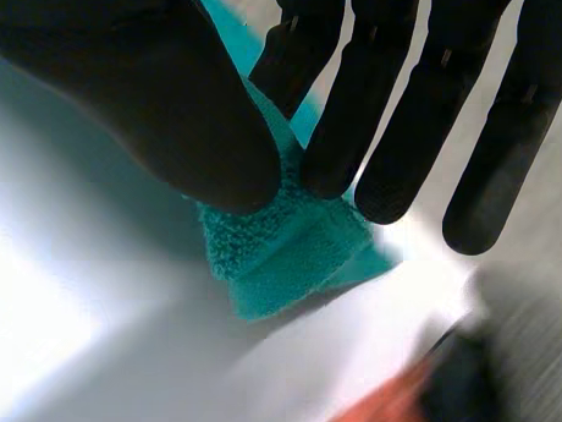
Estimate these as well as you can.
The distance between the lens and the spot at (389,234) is 48.2 cm.
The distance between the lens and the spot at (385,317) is 36.6 cm.
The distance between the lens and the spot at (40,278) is 22.1 cm.
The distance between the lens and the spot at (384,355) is 33.0 cm.
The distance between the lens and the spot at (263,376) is 25.5 cm.
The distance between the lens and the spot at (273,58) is 13.5 cm.
